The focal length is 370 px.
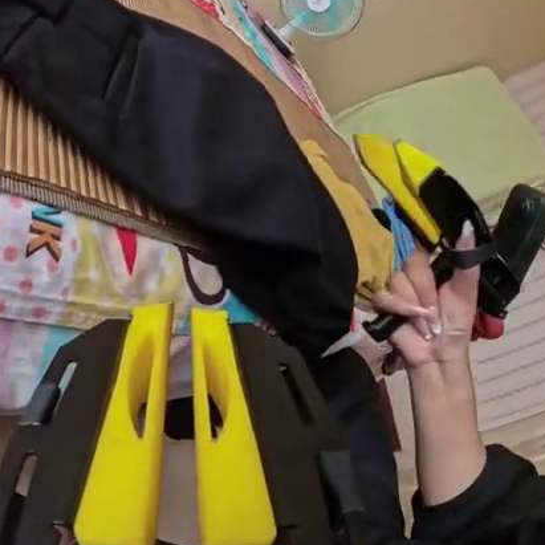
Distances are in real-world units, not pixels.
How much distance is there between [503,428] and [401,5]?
9.017 feet

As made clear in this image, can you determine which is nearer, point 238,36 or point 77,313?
point 77,313

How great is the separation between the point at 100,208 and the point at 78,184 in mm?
23

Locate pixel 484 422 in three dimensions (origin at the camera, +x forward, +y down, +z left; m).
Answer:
(2.376, 0.992, -1.558)

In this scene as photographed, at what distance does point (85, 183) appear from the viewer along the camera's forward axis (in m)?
0.243

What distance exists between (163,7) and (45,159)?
62.7 cm

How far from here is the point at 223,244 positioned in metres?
0.352

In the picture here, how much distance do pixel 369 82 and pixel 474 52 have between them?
0.866 m

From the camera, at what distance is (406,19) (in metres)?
1.987

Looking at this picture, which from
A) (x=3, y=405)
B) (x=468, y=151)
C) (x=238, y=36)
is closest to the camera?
(x=3, y=405)

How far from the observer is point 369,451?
0.519m

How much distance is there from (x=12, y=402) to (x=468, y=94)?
3.020 metres

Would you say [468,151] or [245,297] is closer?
[245,297]

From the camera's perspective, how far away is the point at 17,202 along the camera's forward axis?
0.193 meters

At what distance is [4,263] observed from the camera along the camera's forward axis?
7.24 inches

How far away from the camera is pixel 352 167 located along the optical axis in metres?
1.491

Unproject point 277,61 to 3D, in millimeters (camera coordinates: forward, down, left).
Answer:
(1412, -845, -54)

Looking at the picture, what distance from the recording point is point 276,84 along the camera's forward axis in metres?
1.156

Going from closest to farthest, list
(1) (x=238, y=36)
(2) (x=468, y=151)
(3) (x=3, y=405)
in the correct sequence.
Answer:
(3) (x=3, y=405) < (1) (x=238, y=36) < (2) (x=468, y=151)

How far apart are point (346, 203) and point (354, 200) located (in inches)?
2.94

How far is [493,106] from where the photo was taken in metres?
2.318

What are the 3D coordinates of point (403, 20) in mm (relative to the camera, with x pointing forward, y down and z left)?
(1994, -1518, -861)
